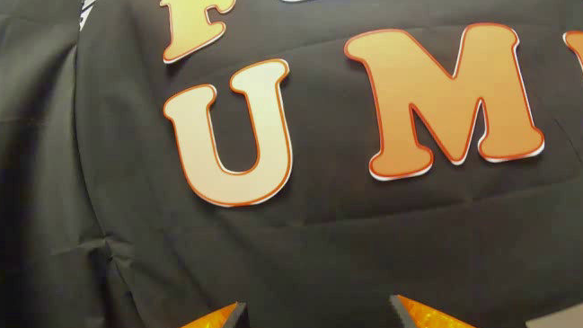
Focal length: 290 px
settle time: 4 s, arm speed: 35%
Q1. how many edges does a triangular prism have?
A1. 9 edges

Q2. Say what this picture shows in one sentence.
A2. A creased black cloth with large orange and cream cut-out letters on it, including a U and an M, with two orange-topped gripper fingertips at the bottom edge.

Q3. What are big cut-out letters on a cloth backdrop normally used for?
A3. They're used to spell out a name or message on a display or sign.

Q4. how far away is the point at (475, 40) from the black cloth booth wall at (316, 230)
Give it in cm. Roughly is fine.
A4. about 57cm

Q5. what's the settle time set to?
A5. 4 s

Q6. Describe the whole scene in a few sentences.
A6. Dark, wrinkled fabric fills most of the view, with big orange and cream letters outlined in red-orange and white on it. A U and an M are fully visible, while other letters are cut off at the top and right. Two gripper fingertips with orange surfaces poke in from the bottom, and a bit of a pale object shows in the lower right corner.

